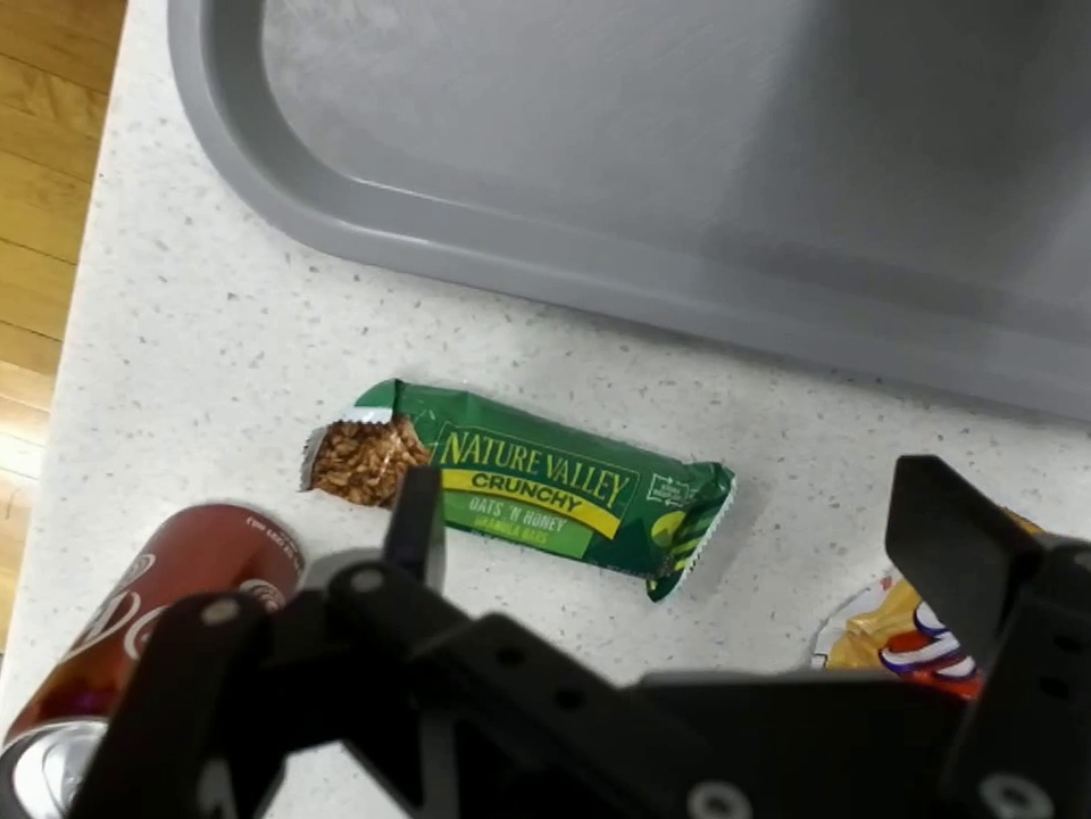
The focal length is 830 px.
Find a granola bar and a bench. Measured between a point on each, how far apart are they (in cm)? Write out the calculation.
Granola bar: at (561, 484), depth ≈ 26.4 cm
Bench: at (152, 374), depth ≈ 27.4 cm
Gap across the image ≈ 13.9 cm
Depth gap = 27.4 - 26.4 = 1.0 cm
Straight-line distance = √(gap across the image² + depth gap²) = √(13.9² + 1.0²) = 13.9 cm
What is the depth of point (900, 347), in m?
0.252
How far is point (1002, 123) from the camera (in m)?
0.241
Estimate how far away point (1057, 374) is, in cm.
25.9
